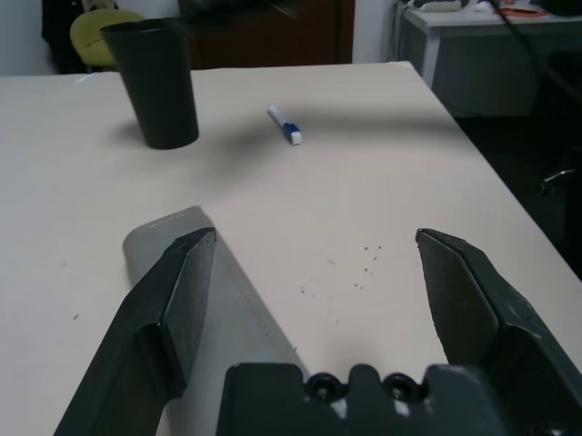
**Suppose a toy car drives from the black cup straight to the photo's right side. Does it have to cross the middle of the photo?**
yes

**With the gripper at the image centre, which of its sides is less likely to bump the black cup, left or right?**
right

